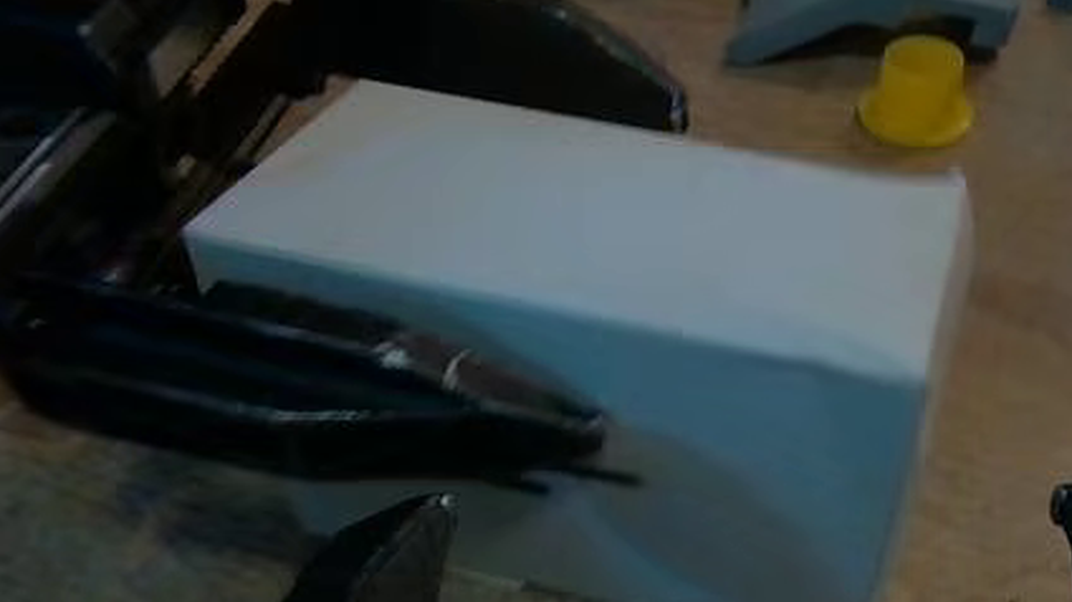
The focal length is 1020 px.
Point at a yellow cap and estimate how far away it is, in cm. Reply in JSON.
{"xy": [916, 89], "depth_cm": 25.1}
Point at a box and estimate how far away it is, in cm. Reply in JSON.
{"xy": [633, 289], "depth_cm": 12.2}
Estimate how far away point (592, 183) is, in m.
0.138
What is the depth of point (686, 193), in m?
0.137
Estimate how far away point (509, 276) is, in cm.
12.3
